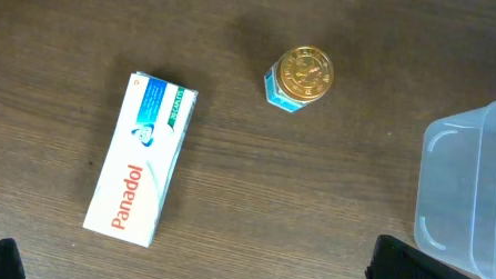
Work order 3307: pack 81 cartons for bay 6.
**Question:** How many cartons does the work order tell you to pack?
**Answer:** The work order says to pack 81 cartons.

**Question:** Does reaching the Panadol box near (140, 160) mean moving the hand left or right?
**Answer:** left

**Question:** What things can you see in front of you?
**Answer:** I can see a white Panadol box, a small jar with a gold lid, part of a pale translucent container, and dark gripper parts at the bottom edge, all over a dark wooden surface.

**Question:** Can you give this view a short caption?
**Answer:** Items on a dark wooden surface

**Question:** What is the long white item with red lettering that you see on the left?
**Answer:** A Panadol box

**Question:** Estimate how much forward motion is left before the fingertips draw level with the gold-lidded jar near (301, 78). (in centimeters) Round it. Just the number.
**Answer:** 17

